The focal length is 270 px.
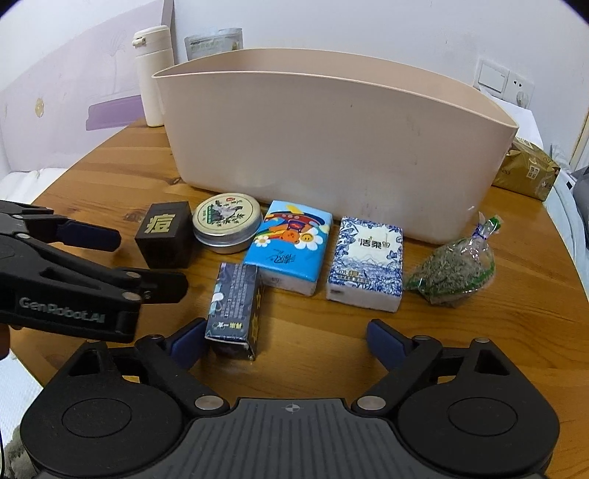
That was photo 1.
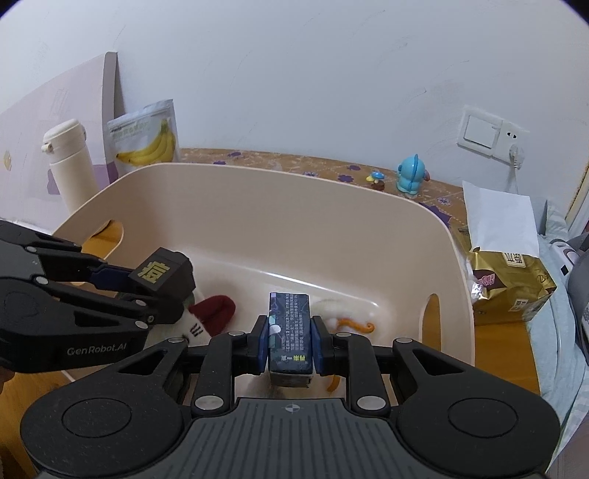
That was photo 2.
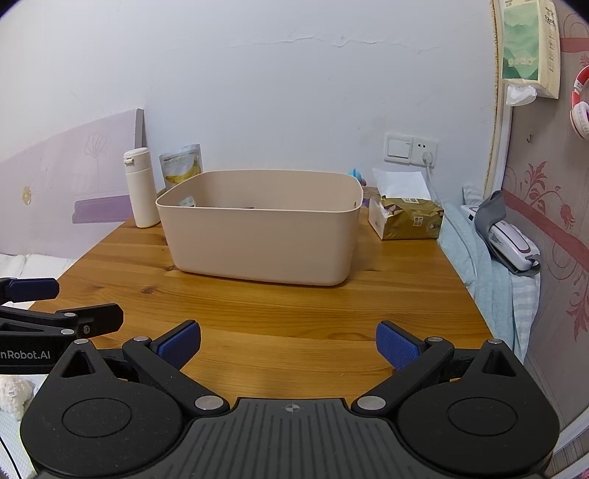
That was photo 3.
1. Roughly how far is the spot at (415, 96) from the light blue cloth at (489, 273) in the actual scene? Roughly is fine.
55 cm.
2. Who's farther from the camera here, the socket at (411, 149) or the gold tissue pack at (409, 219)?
The socket.
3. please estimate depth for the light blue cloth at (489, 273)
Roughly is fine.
50 cm.
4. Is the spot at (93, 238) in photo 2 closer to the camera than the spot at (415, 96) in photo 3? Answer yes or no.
Yes.
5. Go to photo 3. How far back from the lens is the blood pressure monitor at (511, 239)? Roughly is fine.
50 cm.
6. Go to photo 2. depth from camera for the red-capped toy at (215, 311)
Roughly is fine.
23 cm.
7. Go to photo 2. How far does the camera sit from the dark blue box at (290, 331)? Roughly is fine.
12 cm.
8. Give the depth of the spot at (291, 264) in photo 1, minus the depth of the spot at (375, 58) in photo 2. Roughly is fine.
-22 cm.
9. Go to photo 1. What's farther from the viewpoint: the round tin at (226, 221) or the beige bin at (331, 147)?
The round tin.
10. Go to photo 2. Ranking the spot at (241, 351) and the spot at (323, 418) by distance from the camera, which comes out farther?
The spot at (241, 351).
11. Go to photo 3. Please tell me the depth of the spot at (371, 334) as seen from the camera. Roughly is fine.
31 cm.
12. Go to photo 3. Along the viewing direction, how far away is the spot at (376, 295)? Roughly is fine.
37 cm.
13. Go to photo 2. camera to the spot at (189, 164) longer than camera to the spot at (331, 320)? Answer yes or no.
Yes.
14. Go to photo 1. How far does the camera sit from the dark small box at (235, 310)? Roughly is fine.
14 cm.
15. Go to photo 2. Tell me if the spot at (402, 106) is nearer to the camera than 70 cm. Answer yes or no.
Yes.
